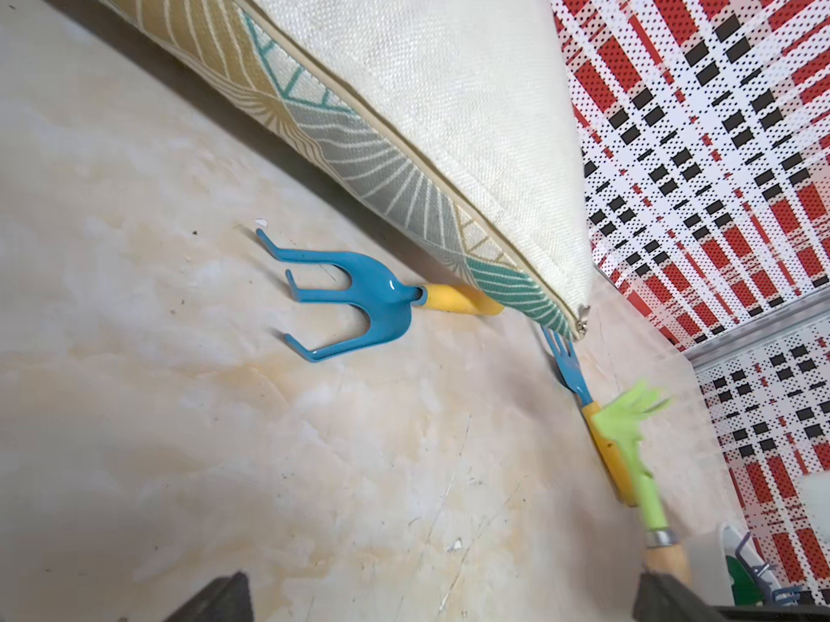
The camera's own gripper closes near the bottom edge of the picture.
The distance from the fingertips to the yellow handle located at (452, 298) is 25.1 centimeters.
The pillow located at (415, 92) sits 20.0 centimeters from the camera.
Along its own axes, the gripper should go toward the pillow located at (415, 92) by 1.2 centimeters to the left and 10.6 centimeters up.
